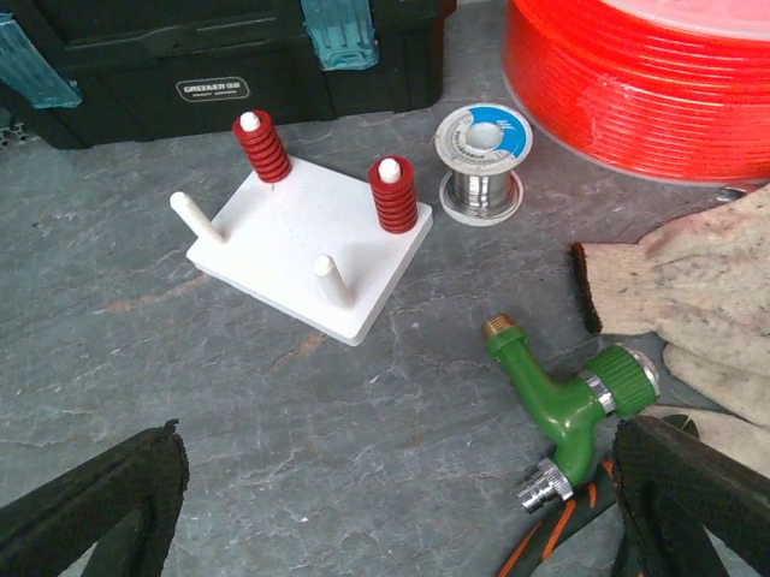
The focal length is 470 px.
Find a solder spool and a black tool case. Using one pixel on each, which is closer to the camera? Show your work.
Solder spool: at (483, 138), depth ≈ 31.8 cm
Black tool case: at (161, 69), depth ≈ 36.5 cm
Compare the depths: 31.8 < 36.5
Closer: solder spool
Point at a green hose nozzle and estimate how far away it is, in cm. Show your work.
Location: (616, 384)
Edge pixels: (528, 410), (657, 383)
Size in the image = √((657 − 528)² + (410 − 383)²) = 132 px
Actual size ≈ 7.0 cm
Distance from the camera = focal length × actual size / size in the image = 470 × 7.0 / 132 = 24.9 cm
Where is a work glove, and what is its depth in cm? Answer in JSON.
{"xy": [691, 285], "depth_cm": 30.2}
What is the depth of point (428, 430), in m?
0.29
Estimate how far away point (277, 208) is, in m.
0.37
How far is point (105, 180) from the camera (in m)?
0.44
